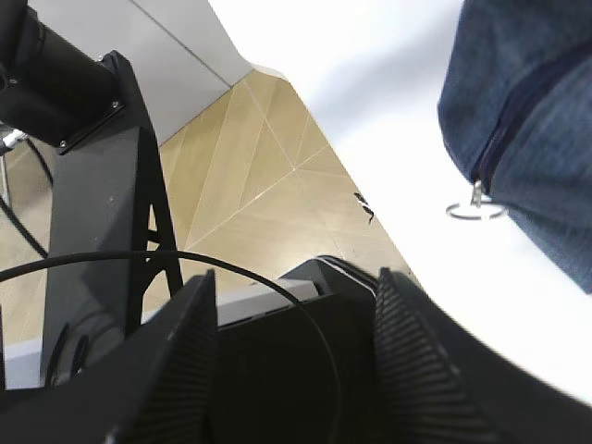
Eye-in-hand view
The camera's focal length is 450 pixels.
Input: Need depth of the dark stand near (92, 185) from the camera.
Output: It's 48.1 centimetres away.
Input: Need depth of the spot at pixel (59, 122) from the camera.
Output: It's 46.8 centimetres away.
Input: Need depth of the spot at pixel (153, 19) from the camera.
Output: It's 112.7 centimetres away.
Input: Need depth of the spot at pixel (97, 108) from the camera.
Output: It's 48.1 centimetres away.
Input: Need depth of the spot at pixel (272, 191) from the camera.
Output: It's 124.1 centimetres away.
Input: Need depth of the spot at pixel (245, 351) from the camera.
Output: It's 66.6 centimetres away.
